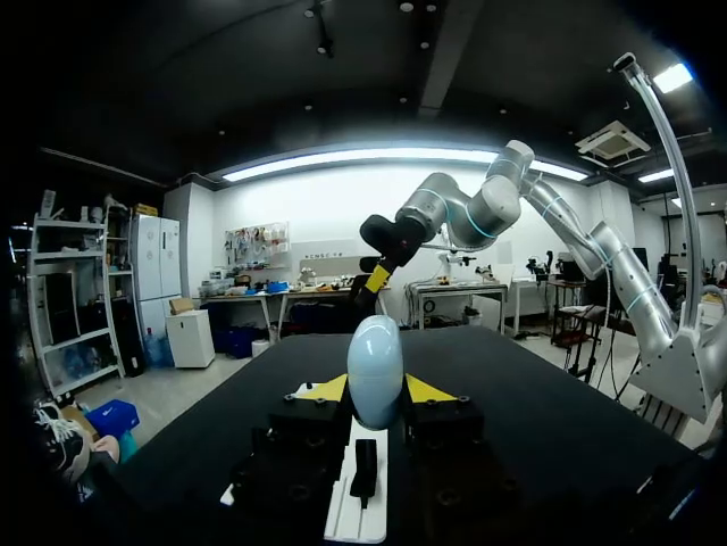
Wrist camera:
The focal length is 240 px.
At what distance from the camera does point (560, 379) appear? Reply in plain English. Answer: It's roughly 1.1 feet from the lens.
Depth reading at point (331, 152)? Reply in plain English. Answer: It's about 8.7 feet away.
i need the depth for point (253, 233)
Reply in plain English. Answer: Maybe 10.5 feet.
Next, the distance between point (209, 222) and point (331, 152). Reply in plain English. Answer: That's roughly 7.7 feet.
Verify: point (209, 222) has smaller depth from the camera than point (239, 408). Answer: No.
